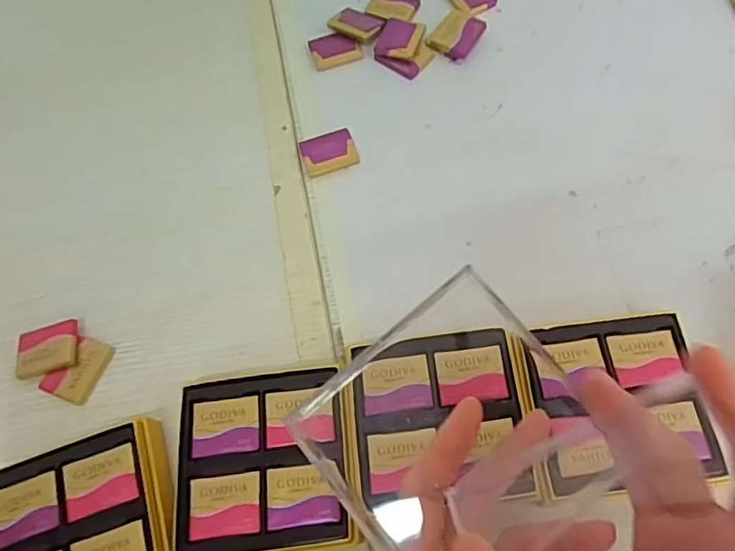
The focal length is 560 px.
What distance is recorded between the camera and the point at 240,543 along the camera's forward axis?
11.84 inches

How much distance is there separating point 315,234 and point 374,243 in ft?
0.14

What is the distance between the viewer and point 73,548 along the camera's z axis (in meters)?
0.30

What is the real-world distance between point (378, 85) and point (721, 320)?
298 millimetres

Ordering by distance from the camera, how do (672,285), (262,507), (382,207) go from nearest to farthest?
(262,507) → (672,285) → (382,207)

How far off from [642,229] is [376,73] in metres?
0.23

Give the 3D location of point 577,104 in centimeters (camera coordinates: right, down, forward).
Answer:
(16.3, -13.2, 41.9)

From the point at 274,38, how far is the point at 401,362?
311mm

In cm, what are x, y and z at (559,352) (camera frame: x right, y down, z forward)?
(11.1, 4.4, 31.3)

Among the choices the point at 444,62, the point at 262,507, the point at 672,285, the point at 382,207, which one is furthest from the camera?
the point at 444,62

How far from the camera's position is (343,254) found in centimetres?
38.9

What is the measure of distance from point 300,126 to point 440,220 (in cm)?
13.7

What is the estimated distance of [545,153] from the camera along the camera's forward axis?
40.2 centimetres

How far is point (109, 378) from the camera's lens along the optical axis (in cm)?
37.4

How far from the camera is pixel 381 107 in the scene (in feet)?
1.42

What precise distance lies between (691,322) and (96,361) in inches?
14.99

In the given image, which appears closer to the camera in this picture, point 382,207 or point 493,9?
point 382,207

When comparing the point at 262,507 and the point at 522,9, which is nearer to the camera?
the point at 262,507

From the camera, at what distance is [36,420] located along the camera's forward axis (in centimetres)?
36.9

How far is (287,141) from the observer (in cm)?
43.2

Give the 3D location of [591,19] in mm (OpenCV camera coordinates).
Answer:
(188, -214, 453)

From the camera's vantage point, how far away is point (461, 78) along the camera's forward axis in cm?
43.8

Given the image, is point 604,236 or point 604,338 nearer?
point 604,338
